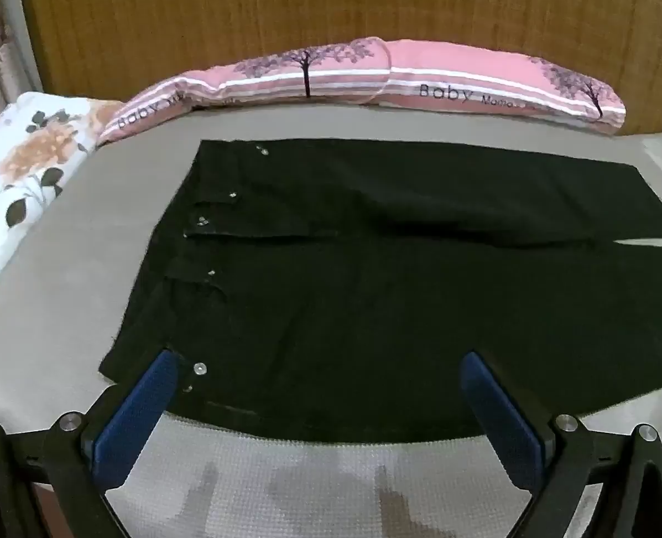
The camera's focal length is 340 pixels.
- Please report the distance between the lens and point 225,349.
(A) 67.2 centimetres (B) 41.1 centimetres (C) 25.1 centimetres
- C
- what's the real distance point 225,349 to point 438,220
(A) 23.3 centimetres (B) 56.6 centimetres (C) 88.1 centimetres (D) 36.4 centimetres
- A
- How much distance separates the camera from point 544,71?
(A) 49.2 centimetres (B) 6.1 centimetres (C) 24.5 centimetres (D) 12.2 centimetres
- A
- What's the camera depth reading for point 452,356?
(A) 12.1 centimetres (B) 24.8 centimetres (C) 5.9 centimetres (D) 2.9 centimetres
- B
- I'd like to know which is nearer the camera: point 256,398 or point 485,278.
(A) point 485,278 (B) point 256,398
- B
